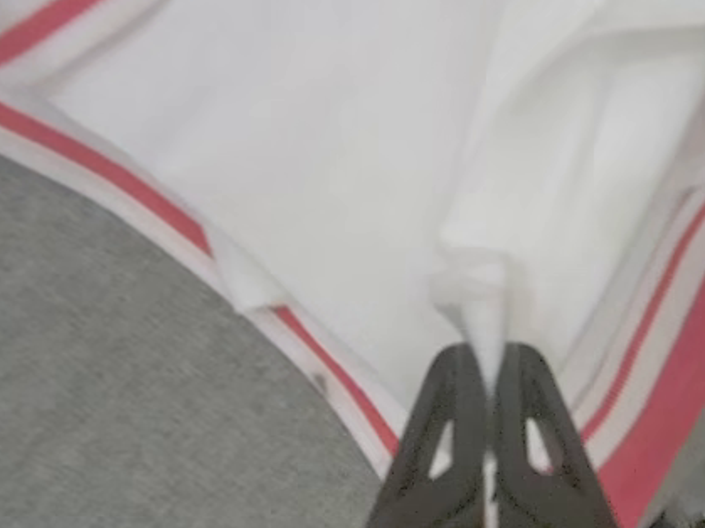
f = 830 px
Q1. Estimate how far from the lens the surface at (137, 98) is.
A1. Looks like 146mm.

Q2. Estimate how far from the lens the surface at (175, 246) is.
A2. Looks like 159mm.

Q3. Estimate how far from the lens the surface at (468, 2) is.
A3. Looks like 147mm.

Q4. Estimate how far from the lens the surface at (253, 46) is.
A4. Looks like 146mm.

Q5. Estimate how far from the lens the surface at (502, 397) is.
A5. Looks like 93mm.

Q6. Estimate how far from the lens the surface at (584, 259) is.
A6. Looks like 113mm.

